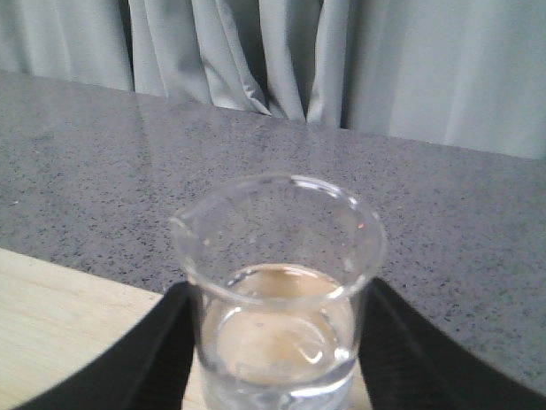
1. depth of the point at (504, 290)
1. 26.0 cm 2. 41.2 cm
1.
2. Depth-wise, how much farther is the point at (467, 148) than the point at (327, 342)?
1. 34.2 cm 2. 20.0 cm
1.
3. The point at (189, 243): less than 7.4 cm from camera?
1. No 2. Yes
1.
4. Camera-to-point at (458, 66) range?
1. 22.2 cm 2. 42.0 cm 3. 79.6 cm
2.
5. From the camera, how far is the point at (508, 331)?
1. 14.7 cm 2. 23.2 cm
2.
6. depth from camera for the point at (168, 327)
1. 13.6 cm 2. 20.4 cm 3. 30.7 cm 4. 9.1 cm
4.
